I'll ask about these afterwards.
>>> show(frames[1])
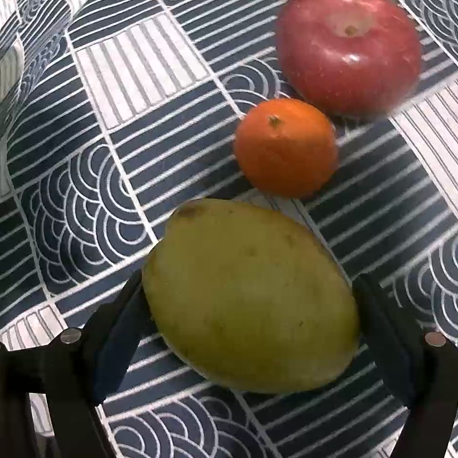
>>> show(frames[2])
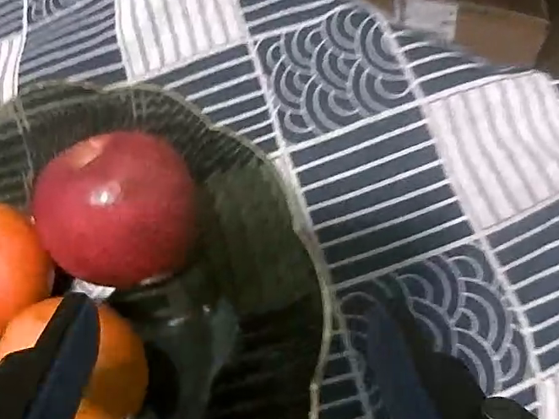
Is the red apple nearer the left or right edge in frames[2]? left
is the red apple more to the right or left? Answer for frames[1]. right
